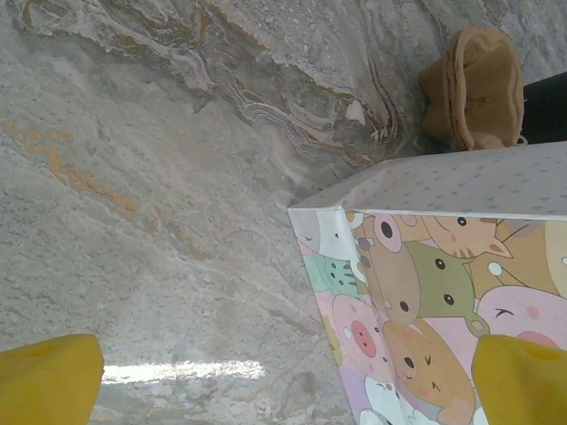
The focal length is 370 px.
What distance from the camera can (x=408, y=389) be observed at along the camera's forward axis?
231 millimetres

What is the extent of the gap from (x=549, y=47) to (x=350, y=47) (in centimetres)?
37.5

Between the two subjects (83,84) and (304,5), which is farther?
(304,5)

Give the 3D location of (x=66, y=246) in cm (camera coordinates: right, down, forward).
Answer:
(-11.1, 1.7, 18.8)

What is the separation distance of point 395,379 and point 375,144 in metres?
0.18

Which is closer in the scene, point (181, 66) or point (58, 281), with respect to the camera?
point (58, 281)

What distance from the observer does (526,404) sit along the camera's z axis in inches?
2.90

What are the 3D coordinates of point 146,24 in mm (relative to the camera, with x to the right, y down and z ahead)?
(-77, -106, 208)

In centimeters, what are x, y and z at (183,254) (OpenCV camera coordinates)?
(-6.0, 2.5, 22.2)

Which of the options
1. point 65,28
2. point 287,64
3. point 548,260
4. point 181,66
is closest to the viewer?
point 548,260

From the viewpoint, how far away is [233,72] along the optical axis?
23.8cm

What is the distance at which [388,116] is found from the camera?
0.32 metres

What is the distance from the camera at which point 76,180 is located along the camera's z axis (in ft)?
0.62

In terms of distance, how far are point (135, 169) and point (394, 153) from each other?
217mm

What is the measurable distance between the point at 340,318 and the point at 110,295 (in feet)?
0.49

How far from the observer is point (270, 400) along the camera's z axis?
10.19 inches

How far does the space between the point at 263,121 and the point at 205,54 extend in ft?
0.18

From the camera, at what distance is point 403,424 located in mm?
250

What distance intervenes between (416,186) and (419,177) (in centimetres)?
1.4

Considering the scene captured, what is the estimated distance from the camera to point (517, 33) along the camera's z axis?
17.63 inches

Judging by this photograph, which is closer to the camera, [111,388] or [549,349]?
[549,349]

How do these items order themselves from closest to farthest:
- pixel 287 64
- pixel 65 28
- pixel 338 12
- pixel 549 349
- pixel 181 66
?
pixel 549 349 → pixel 65 28 → pixel 181 66 → pixel 287 64 → pixel 338 12

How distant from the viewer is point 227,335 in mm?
239
